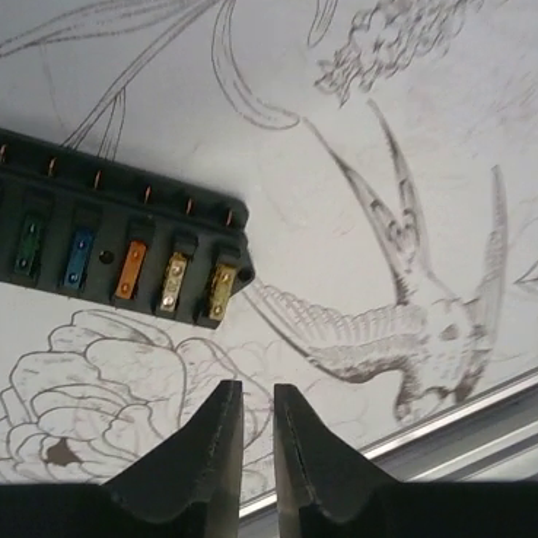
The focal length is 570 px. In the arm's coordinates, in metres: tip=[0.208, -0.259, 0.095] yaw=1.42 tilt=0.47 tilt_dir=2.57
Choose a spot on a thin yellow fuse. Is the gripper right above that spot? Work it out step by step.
Thin yellow fuse: at (177, 267)
Where the gripper would land: (213, 309)
Error right in the picture: about -0.011 m
Error up in the picture: about 0.015 m
Picture right, in the arm's axes = (cos(yaw), sin(yaw)) = (cos(1.42), sin(1.42)) = (0.150, 0.989)
Picture up, in the arm's axes = (-sin(yaw), cos(yaw)) = (-0.989, 0.150)
Move = error right * picture right + error up * picture up = -0.011 * (0.150, 0.989) + 0.015 * (-0.989, 0.150) = (-0.016, -0.009) m
New position = tip + move = (0.208, -0.259) + (-0.016, -0.009) = (0.192, -0.268) m
Length of the move = sqrt((-0.016)^2 + (-0.009)^2) = 0.018 m
Lined up (within 0.02 m)? 0.018 < 0.02, so yes
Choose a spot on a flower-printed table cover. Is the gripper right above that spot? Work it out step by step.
Flower-printed table cover: at (471, 161)
Where the gripper would land: (213, 309)
Error right in the picture: about 0.112 m
Error up in the picture: about 0.040 m
Picture right, in the arm's axes = (cos(yaw), sin(yaw)) = (cos(1.42), sin(1.42)) = (0.150, 0.989)
Picture up, in the arm's axes = (-sin(yaw), cos(yaw)) = (-0.989, 0.150)
Move = error right * picture right + error up * picture up = 0.112 * (0.150, 0.989) + 0.040 * (-0.989, 0.150) = (-0.023, 0.117) m
New position = tip + move = (0.208, -0.259) + (-0.023, 0.117) = (0.185, -0.142) m
Length of the move = sqrt((-0.023)^2 + 0.117^2) = 0.119 m
Lined up (within 0.02 m)? 0.119 >= 0.02, so no
